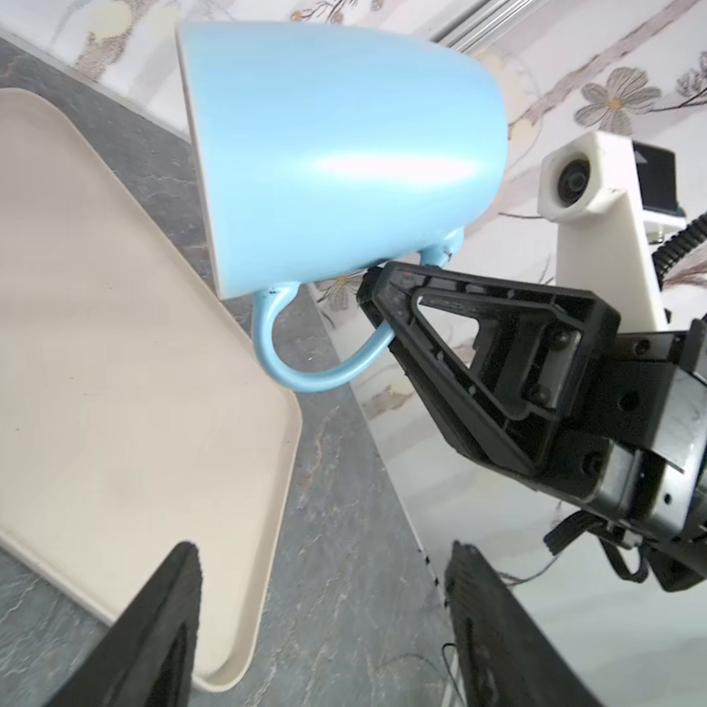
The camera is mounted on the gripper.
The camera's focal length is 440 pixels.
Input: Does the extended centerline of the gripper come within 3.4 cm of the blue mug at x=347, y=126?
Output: No
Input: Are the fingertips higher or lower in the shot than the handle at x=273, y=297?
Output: Lower
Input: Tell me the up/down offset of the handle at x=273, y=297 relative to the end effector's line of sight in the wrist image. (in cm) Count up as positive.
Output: 3.0
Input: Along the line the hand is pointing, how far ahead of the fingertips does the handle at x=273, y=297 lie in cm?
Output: 6.2
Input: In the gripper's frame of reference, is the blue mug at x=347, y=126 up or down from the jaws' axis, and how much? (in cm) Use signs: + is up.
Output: 7.7
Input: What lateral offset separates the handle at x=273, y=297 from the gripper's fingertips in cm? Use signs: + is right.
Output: -1.6
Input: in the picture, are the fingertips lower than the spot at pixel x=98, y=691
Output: No
